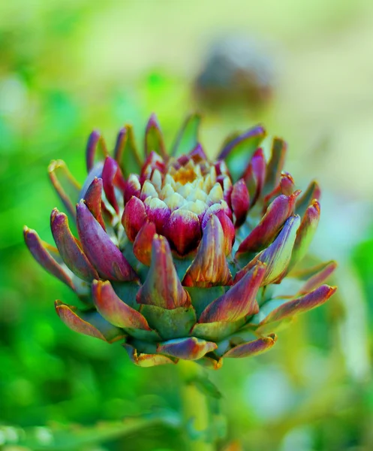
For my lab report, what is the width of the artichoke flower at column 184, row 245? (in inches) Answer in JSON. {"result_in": 5.3}
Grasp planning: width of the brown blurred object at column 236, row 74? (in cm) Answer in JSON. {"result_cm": 7.3}
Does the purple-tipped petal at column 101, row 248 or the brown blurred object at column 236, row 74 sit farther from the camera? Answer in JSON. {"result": "brown blurred object"}
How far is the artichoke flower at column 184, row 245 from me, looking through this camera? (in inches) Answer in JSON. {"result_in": 15.5}
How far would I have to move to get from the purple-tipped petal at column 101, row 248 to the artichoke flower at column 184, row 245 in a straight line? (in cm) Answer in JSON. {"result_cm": 3.6}
